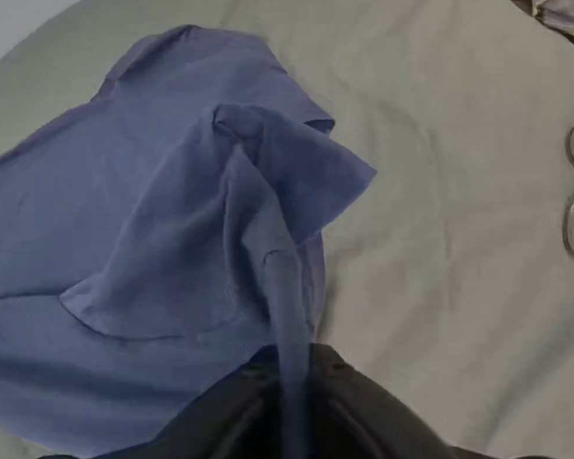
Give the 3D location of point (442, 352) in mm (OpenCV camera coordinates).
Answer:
(89, 72, 171)

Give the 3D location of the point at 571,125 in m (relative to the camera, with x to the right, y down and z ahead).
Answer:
(0.239, -0.084, 0.201)

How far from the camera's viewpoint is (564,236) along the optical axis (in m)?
0.175

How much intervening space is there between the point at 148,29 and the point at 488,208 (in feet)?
1.629

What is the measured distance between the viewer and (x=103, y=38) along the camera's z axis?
0.451 meters

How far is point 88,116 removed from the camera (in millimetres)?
332

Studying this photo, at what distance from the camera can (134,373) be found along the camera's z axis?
19.8 cm

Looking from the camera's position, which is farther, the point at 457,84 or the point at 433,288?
the point at 457,84

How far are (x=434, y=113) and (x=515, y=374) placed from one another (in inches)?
7.78

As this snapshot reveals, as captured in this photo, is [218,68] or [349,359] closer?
[349,359]

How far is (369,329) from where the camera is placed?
18.6cm

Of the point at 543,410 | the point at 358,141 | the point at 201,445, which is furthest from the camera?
the point at 358,141

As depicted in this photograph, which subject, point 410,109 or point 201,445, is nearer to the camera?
point 201,445

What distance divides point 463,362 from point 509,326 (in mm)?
37

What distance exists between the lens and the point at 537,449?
0.423 ft

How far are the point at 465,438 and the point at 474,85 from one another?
267 mm

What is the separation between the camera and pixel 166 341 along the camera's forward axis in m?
0.207

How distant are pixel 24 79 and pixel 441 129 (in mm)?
769

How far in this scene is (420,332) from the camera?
17.8 centimetres

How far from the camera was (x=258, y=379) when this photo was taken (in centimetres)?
8.7

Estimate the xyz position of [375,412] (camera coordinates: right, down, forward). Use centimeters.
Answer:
(2.0, 4.3, 6.9)

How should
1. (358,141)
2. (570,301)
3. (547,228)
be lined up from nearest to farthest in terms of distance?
(570,301) < (547,228) < (358,141)

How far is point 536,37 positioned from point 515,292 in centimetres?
28.3
